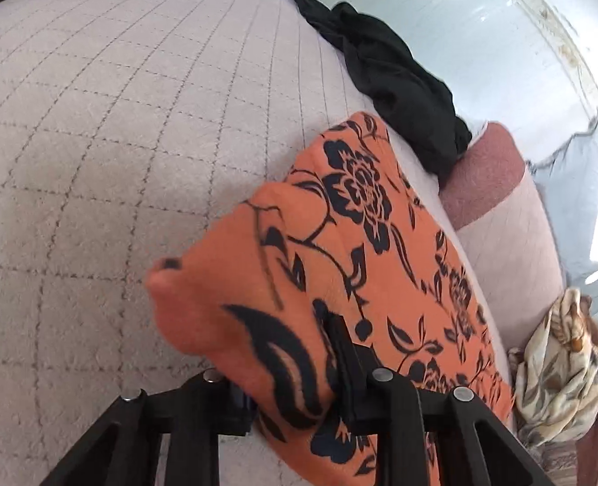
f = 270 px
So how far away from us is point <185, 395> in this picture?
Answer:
2.6 in
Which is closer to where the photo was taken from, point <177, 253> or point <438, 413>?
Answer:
Point <438, 413>
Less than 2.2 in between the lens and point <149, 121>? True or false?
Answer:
False
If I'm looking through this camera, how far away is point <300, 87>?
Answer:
9.5 in
